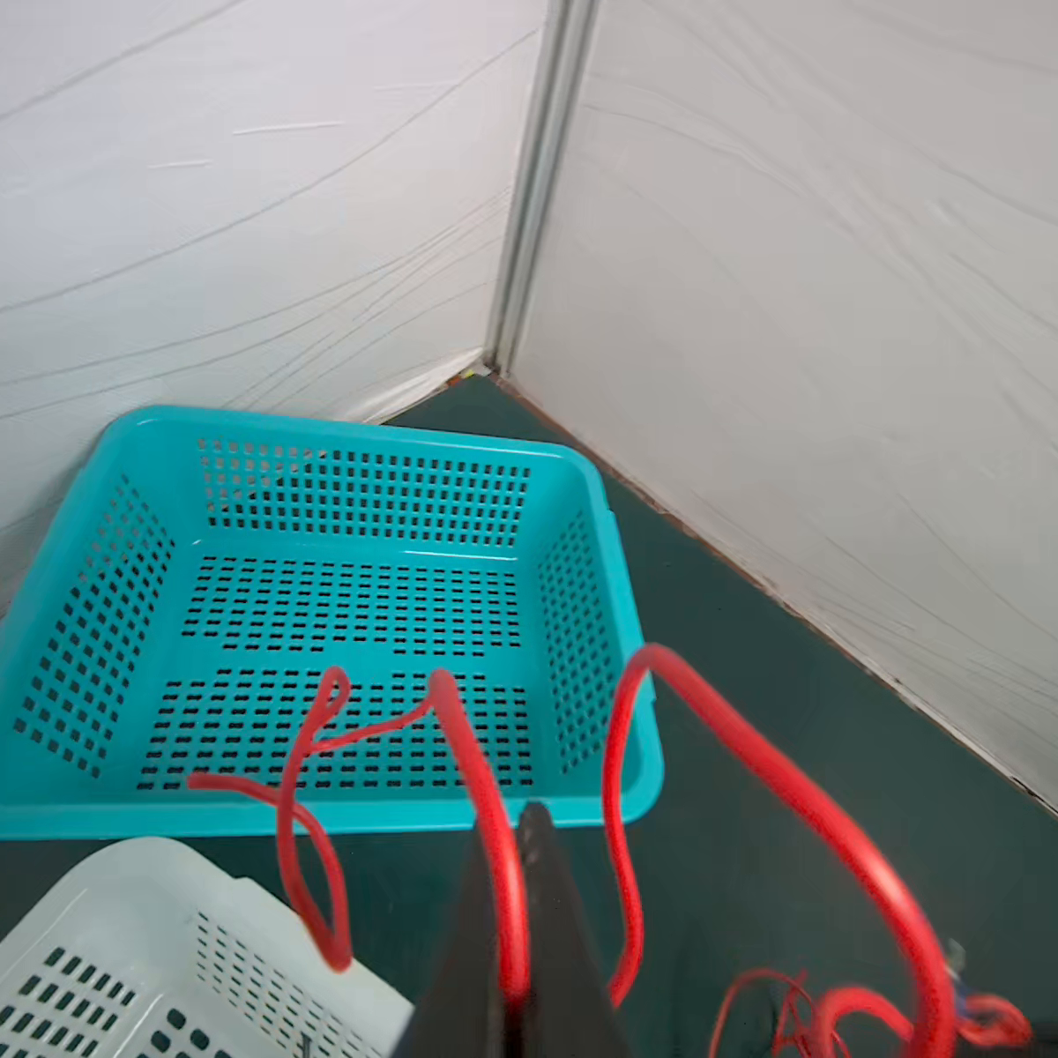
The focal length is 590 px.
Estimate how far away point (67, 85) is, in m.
0.29
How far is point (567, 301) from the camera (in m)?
0.65
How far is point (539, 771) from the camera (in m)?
0.42
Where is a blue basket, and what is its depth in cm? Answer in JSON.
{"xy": [259, 548], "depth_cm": 48.3}
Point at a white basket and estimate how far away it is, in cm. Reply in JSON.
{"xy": [159, 960], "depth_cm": 28.6}
